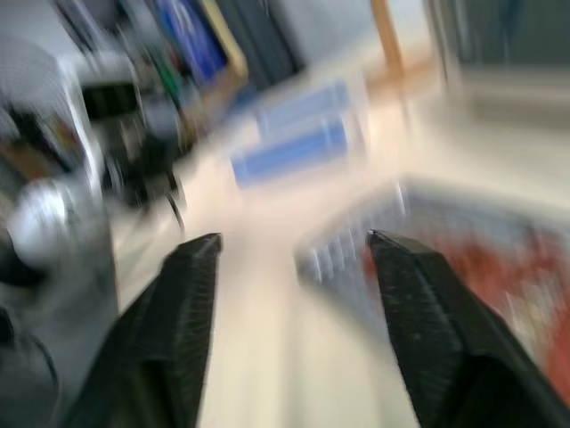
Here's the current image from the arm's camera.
Weighing the surface at (118, 326) against the surface at (398, 191) for camera distance, the nearer is the surface at (118, 326).
In this image, the depth of the surface at (533, 258) is roughly 0.19 m.
By my estimate, the surface at (49, 249) is 0.35 m from the camera.
The surface at (107, 78) appears at a camera distance of 0.26 m.
The picture puts the surface at (108, 127) at a depth of 0.25 m.
By my estimate, the surface at (403, 256) is 0.08 m from the camera.
The vector from the surface at (108, 127) to the surface at (398, 191) has a length of 0.24 m.
